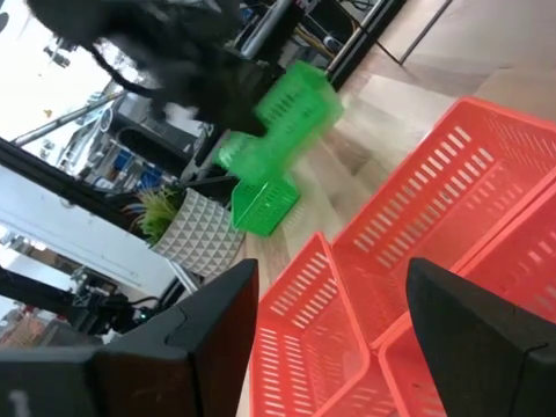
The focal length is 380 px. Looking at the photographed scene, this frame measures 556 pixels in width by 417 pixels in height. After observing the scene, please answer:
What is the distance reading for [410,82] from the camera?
0.501 meters

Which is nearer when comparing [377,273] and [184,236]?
[377,273]

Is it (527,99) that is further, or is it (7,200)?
(7,200)

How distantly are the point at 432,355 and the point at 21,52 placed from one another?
420.4 cm

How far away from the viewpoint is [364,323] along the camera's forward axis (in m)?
0.230

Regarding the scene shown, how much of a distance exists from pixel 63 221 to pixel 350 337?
3.801 meters

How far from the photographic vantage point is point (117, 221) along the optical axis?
76.3cm

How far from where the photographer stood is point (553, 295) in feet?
0.635

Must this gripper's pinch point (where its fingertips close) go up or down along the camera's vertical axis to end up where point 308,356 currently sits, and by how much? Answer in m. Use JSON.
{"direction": "down", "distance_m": 0.120}

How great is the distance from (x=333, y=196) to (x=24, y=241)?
12.622 feet

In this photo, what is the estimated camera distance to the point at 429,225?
0.306 metres

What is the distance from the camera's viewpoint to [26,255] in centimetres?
353.5

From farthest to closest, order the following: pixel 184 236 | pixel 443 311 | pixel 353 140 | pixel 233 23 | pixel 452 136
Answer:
pixel 184 236
pixel 353 140
pixel 233 23
pixel 452 136
pixel 443 311

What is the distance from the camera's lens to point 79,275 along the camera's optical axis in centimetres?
368.0

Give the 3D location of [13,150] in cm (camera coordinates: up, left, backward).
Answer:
(10.6, 48.1, -71.2)

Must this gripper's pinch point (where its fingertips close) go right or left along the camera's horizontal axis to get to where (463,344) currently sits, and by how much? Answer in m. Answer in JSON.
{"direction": "right", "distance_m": 0.021}

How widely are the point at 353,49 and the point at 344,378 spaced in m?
0.650

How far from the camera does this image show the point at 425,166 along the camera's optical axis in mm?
287

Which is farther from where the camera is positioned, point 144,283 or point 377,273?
point 144,283

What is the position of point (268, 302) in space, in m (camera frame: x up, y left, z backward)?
(-0.093, 0.009, -0.370)

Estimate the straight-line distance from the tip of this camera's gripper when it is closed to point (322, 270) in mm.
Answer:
244

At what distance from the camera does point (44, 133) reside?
352.7cm

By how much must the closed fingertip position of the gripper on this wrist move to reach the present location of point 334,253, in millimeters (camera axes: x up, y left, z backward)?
(-18, -30, -202)

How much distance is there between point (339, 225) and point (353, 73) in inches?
16.40

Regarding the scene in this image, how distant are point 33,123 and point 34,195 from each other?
25.43 inches

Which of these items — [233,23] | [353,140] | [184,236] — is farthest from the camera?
[184,236]

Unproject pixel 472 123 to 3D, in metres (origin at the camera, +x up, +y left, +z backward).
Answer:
(0.062, -0.142, -0.266)
